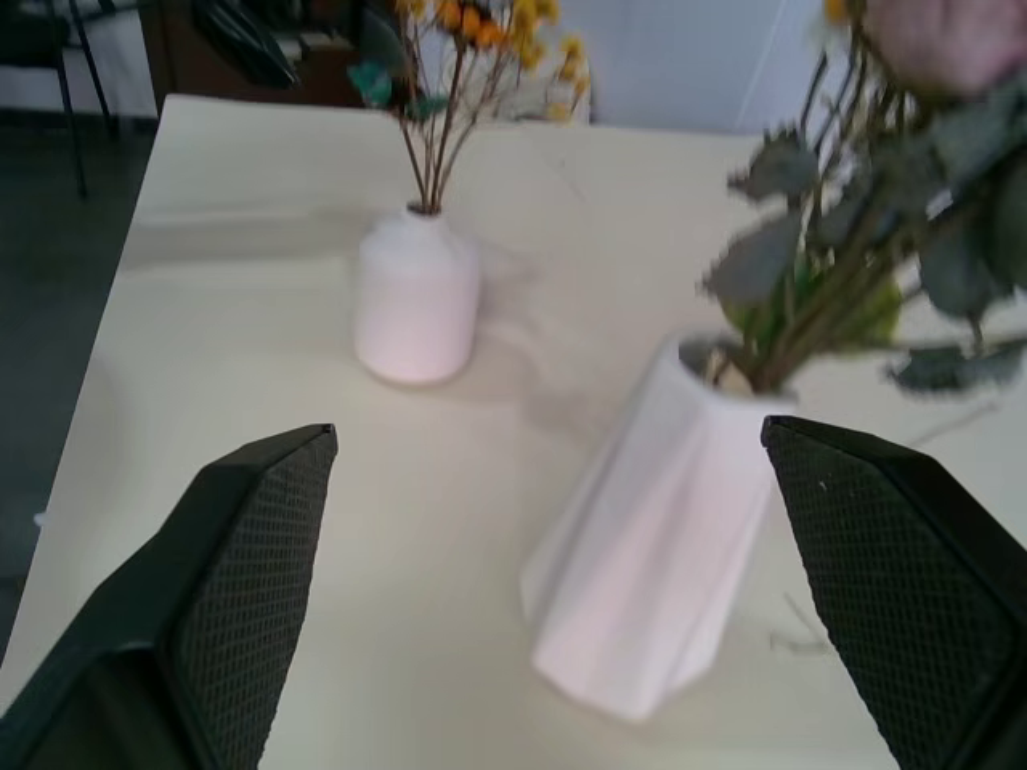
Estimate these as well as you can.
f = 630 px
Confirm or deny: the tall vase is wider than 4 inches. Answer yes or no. No.
